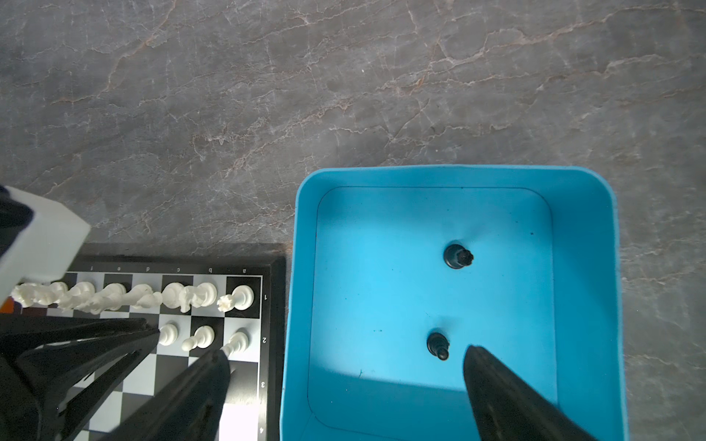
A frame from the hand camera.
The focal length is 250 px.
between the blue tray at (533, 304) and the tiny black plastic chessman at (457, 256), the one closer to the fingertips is the tiny black plastic chessman.
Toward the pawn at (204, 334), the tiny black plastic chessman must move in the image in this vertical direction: down.
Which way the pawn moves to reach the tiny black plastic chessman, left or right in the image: right.
